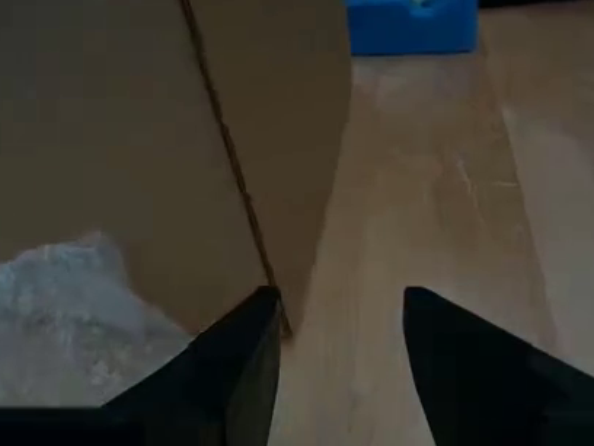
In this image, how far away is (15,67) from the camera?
0.139m

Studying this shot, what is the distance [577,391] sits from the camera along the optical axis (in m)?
0.061

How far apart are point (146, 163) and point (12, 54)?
1.92 inches

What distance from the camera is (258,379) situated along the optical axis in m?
0.076

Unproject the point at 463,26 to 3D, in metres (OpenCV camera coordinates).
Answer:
(0.142, -0.167, 0.402)

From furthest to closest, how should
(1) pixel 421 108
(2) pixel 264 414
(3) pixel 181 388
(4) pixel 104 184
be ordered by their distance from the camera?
1. (1) pixel 421 108
2. (4) pixel 104 184
3. (2) pixel 264 414
4. (3) pixel 181 388

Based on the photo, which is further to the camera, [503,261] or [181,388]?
[503,261]

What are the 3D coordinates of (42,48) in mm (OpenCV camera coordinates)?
(-72, -49, 133)

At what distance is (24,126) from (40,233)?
0.058m

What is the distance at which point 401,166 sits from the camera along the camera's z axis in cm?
30.8

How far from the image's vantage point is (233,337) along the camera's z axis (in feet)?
0.253

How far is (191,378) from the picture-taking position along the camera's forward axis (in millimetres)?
64

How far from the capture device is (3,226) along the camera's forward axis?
19.7cm

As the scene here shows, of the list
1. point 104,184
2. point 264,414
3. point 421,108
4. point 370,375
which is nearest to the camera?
point 264,414

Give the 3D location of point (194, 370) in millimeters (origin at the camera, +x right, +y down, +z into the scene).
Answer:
(-14, 21, 66)

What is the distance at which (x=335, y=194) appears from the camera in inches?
11.73

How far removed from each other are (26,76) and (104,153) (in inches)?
1.24

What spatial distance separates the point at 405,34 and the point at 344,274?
0.867 ft

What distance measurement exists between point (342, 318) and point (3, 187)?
0.156 m

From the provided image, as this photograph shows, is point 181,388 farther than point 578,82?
No

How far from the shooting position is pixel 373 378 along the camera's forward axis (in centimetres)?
20.5

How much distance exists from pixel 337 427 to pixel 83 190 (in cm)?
13.5

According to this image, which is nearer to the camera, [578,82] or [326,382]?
[326,382]
